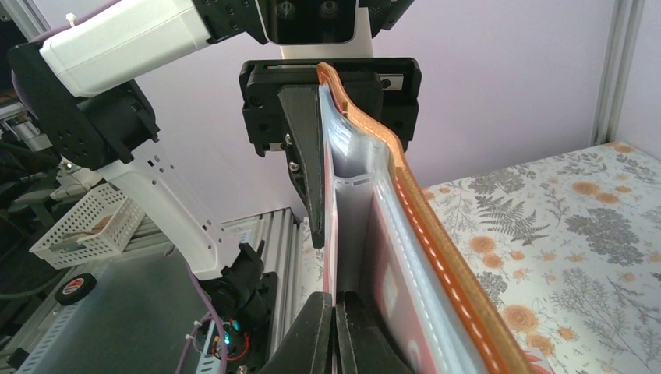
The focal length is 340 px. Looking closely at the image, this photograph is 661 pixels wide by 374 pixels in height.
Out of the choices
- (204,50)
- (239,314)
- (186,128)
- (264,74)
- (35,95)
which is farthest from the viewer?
(186,128)

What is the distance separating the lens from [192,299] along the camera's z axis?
643 millimetres

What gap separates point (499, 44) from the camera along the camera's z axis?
628 millimetres

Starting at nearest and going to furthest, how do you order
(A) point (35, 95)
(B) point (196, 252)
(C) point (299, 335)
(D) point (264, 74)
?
(C) point (299, 335) → (D) point (264, 74) → (A) point (35, 95) → (B) point (196, 252)

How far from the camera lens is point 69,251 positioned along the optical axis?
32.49 inches

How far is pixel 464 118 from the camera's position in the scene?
70.7 centimetres

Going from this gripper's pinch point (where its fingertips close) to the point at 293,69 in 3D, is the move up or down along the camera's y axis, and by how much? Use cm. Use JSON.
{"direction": "up", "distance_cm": 9.8}

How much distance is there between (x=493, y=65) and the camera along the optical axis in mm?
648

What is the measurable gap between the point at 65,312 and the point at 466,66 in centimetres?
97.9

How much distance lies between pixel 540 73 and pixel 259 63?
0.68 meters

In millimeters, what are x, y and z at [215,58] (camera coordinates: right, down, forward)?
(-219, -249, 627)

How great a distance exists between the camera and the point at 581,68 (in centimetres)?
65.9

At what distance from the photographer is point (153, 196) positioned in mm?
395

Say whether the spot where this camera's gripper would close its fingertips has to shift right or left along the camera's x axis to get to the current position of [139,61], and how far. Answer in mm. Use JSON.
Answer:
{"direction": "left", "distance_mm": 171}

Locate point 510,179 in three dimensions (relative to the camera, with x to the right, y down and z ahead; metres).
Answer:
(0.372, -0.022, 0.694)

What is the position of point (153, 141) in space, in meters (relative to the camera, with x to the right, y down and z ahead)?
(-0.213, -0.058, 0.397)

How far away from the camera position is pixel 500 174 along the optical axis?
717 millimetres

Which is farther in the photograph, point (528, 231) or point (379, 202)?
point (528, 231)

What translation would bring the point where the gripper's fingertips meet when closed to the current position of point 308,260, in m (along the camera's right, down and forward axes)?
(-0.048, 0.105, 0.562)

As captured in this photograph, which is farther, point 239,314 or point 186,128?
point 186,128

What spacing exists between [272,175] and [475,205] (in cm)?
43.9

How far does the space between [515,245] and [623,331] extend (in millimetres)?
177

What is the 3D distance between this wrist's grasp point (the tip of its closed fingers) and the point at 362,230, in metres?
0.02

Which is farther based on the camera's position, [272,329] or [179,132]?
[179,132]

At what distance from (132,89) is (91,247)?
63.6 centimetres

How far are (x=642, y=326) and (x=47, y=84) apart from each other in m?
0.70

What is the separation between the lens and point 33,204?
1799 millimetres
